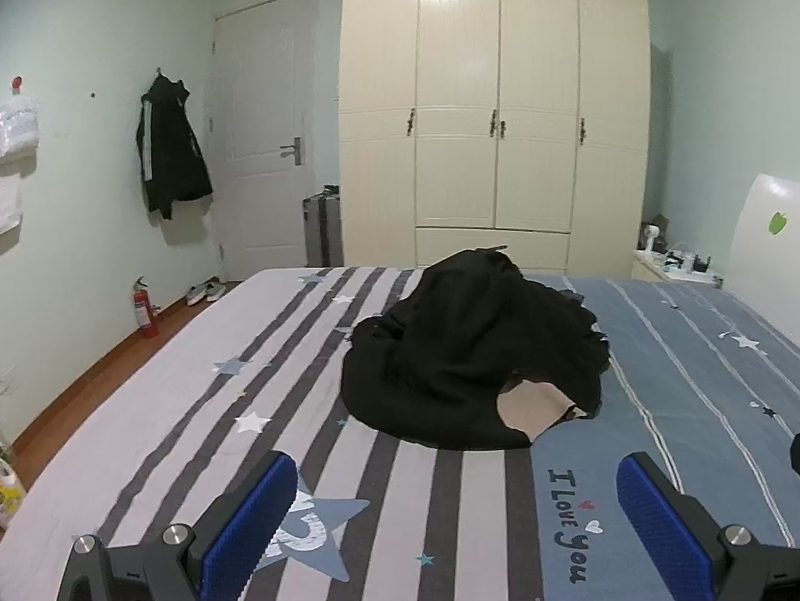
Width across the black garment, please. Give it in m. Approximately 0.599 meters.
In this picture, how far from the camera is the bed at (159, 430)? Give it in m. Approximately 0.585 meters.
